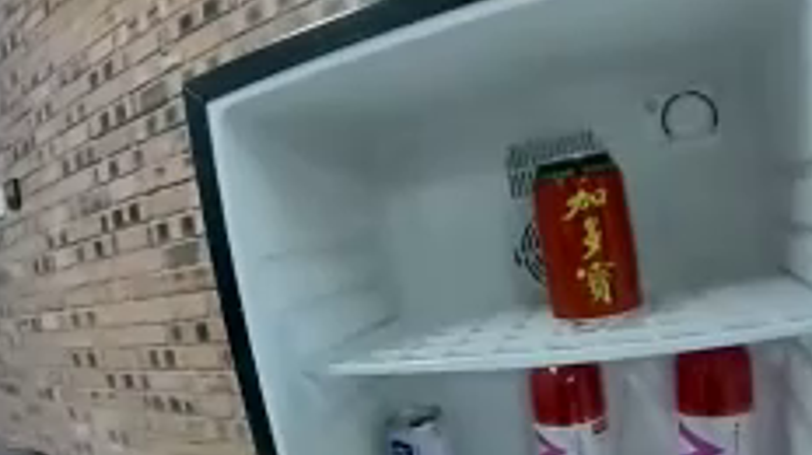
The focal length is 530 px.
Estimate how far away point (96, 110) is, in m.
1.183
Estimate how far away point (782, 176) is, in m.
0.337
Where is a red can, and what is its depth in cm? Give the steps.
Pixel: (582, 222)
Opposite edges: (573, 160), (599, 315)
Span in pixels = √((599 - 573)² + (315 - 160)²) = 157 px
Actual span ≈ 10.3 cm
Distance = focal length · actual span / span in pixels = 530 · 10.3 / 157 = 34.8 cm
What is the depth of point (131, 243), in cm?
118.7
